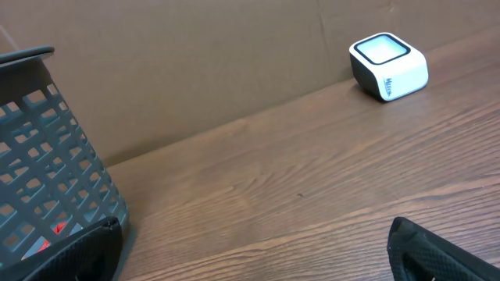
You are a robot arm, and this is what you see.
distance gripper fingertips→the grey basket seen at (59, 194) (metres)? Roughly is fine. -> 0.27
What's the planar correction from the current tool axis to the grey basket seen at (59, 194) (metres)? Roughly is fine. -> left by 0.20, then down by 0.10
